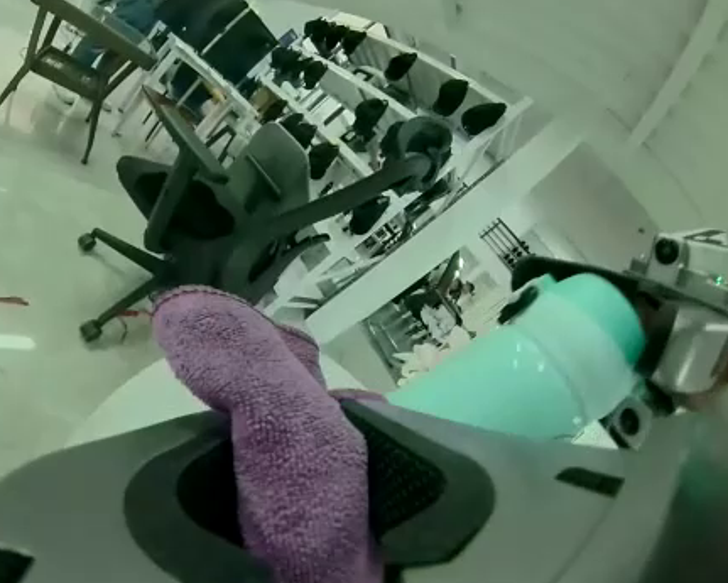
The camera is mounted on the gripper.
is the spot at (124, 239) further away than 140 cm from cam No
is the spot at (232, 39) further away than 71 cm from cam Yes
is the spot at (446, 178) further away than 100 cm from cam Yes
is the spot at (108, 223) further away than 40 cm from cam Yes
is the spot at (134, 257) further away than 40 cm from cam Yes
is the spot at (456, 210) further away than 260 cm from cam No
